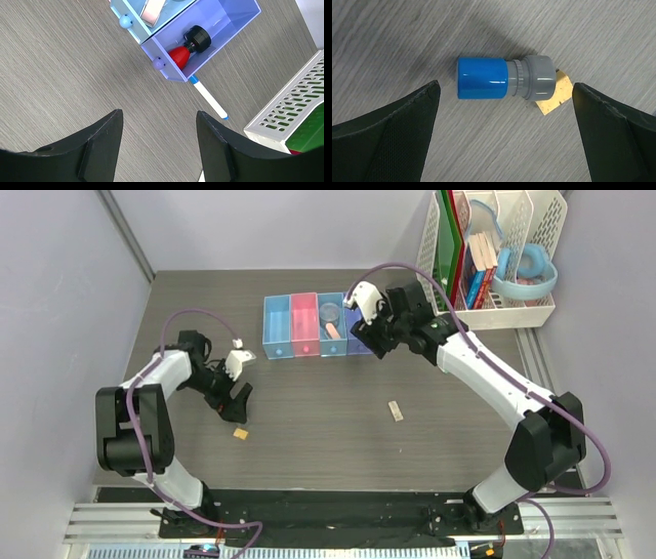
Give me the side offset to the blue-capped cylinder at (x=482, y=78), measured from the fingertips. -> 1.6cm to the left.
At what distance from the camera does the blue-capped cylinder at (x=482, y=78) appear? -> Approx. 14.4cm.
